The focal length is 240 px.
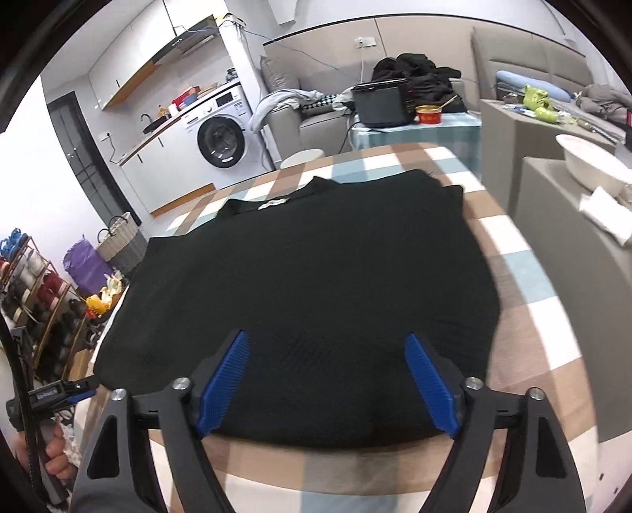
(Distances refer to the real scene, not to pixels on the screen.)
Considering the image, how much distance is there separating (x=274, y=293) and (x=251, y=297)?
30 mm

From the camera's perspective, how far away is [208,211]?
533mm

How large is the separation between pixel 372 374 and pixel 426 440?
6.6cm

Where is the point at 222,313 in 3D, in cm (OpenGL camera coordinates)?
(-11.8, -4.7, -25.3)

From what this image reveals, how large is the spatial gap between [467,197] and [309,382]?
31.0 centimetres

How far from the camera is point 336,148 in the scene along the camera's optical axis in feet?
5.161

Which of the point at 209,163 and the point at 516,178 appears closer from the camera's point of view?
the point at 516,178

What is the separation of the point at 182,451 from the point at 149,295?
0.387 metres

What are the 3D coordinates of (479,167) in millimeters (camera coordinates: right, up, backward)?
(722, 493, -899)

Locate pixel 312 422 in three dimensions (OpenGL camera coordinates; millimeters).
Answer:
(-10, -111, -153)

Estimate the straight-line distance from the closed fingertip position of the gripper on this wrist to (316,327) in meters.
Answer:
0.076

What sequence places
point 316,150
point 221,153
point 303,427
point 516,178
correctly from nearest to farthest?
point 303,427 → point 516,178 → point 316,150 → point 221,153

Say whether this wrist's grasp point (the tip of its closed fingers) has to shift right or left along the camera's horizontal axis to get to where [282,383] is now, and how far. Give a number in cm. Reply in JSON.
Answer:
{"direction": "left", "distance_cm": 3.7}

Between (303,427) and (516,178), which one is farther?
(516,178)

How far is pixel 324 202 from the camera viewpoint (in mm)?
344

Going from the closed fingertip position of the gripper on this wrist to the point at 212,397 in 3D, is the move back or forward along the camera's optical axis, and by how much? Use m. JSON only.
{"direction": "back", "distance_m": 0.061}

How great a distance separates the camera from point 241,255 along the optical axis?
318mm

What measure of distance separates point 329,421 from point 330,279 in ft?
0.436

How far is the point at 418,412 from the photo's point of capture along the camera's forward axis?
0.429 ft

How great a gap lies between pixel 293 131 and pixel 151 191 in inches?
80.99

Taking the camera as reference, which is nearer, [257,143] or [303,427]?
[303,427]

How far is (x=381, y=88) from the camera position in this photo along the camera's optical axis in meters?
0.796

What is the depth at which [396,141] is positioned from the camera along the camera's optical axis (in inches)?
35.72

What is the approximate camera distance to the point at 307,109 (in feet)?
5.049

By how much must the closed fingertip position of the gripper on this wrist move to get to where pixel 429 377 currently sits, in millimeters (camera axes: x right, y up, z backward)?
(38, -4, 49)

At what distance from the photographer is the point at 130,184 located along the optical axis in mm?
2193

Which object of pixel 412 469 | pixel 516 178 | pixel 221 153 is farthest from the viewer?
pixel 221 153
